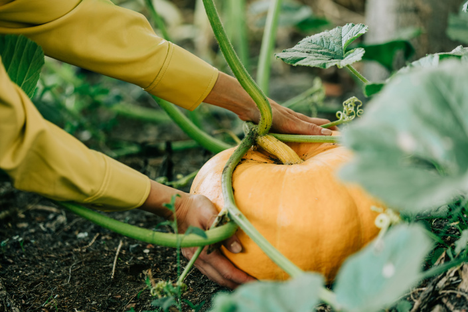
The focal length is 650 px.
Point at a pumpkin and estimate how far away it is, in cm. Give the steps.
Position in the image: (294, 209)
Edge pixels: (196, 177), (376, 234)
Span in the image = √((376 − 196)² + (234 − 177)²) = 189 px
Real span ≈ 28.6 cm
Distance = focal length × real span ÷ span in the image = 650 × 28.6 ÷ 189 = 98.4 cm
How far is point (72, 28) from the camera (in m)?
1.056
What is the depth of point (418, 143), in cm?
69.8
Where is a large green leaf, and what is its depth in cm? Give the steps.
Position in the image: (326, 48)
Edge pixels: (277, 57), (366, 30)
Span in the image = √((366 − 277)² + (57 − 30)²) = 93 px
Real span ≈ 15.2 cm
Distance = focal length × real span ÷ span in the image = 650 × 15.2 ÷ 93 = 106.2 cm
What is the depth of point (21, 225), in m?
1.294
